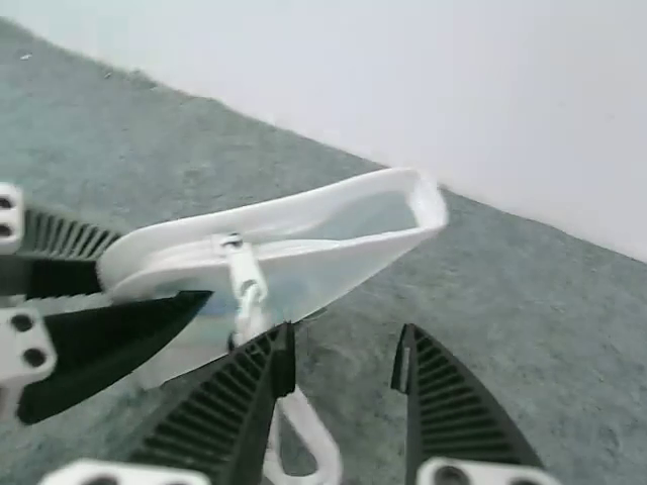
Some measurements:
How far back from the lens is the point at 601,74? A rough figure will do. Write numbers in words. three hundred eighty-four millimetres
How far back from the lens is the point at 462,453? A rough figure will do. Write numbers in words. eighty-two millimetres
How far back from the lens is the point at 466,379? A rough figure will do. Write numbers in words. one hundred two millimetres
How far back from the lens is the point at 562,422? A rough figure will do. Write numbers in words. three hundred twenty-four millimetres
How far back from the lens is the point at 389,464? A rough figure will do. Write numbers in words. two hundred eighty-four millimetres
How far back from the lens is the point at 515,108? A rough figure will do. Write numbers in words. four hundred thirty-one millimetres
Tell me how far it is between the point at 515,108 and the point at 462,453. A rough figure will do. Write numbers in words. four hundred fourteen millimetres
